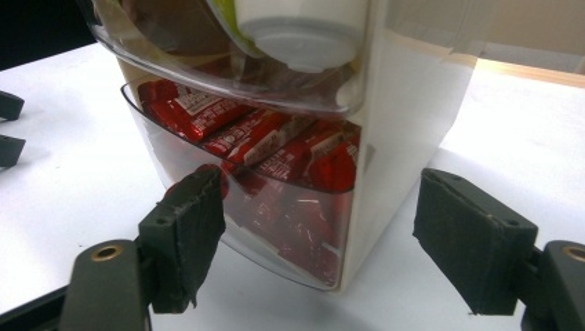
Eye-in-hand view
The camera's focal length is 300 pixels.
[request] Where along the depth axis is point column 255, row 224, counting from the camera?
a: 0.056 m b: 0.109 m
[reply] b
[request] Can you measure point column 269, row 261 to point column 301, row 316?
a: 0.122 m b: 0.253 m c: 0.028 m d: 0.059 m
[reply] c
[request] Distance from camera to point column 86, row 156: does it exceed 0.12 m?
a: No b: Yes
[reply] b
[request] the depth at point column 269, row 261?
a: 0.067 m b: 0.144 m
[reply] b
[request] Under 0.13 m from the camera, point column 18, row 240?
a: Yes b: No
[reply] b
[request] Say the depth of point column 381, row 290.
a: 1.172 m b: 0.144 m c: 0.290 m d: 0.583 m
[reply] b
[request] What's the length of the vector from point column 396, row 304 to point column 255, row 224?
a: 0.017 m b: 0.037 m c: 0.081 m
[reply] c
